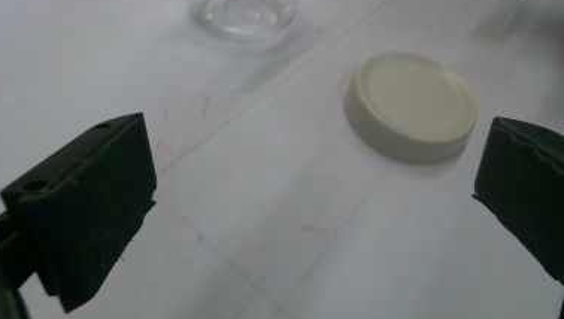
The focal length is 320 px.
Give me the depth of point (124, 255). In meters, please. ~0.150m
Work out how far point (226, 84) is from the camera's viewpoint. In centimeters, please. ~21.6cm
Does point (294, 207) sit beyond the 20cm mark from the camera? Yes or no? No
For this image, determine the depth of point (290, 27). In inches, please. ~10.1in
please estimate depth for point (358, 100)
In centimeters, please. ~19.6cm
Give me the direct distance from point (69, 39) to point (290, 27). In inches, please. ~6.2in
